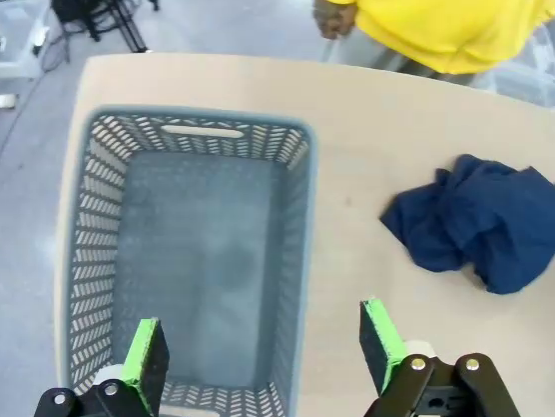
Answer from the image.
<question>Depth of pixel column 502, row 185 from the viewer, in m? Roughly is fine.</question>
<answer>About 0.37 metres.</answer>
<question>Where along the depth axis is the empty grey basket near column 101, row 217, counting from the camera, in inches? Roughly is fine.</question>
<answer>Looks like 14 inches.</answer>
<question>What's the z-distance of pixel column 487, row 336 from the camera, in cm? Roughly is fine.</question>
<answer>I'd estimate 44 centimetres.</answer>
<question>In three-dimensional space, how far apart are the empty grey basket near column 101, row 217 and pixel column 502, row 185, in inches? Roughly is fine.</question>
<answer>Somewhere around 18 inches.</answer>
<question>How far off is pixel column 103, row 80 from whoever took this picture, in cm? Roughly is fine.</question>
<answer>It's about 44 centimetres away.</answer>
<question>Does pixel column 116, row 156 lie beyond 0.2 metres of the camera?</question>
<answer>yes</answer>
